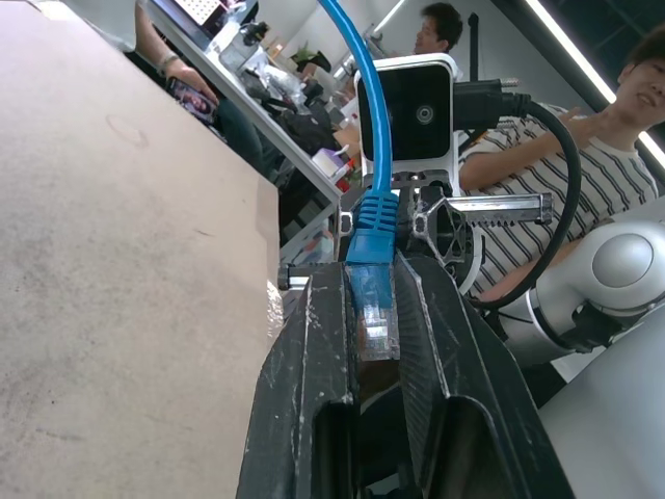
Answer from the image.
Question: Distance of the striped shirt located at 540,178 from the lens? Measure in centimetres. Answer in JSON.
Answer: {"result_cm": 109.3}

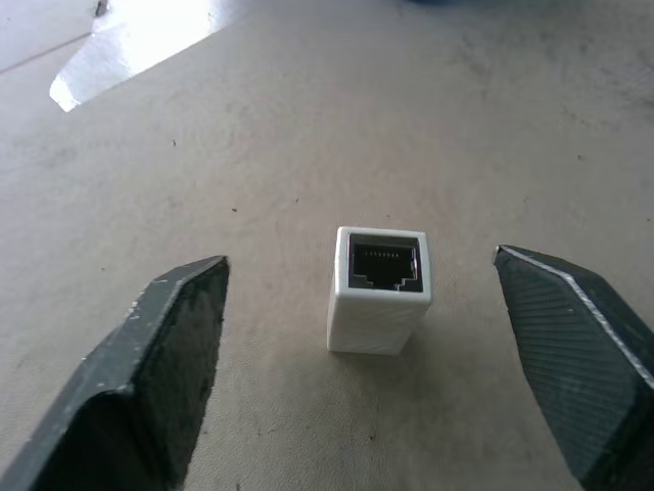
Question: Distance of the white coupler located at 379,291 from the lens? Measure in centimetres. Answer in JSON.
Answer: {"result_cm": 8.3}

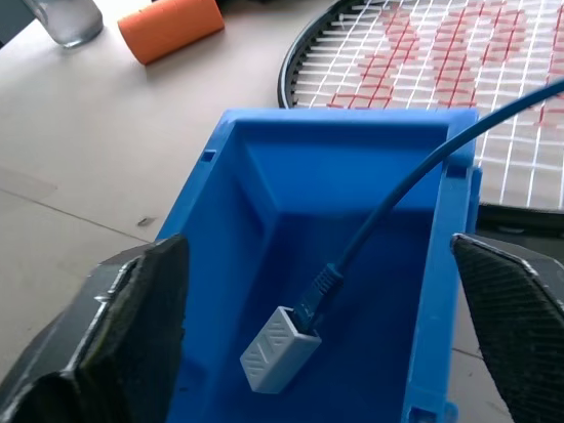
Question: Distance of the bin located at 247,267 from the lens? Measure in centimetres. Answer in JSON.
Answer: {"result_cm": 23.5}

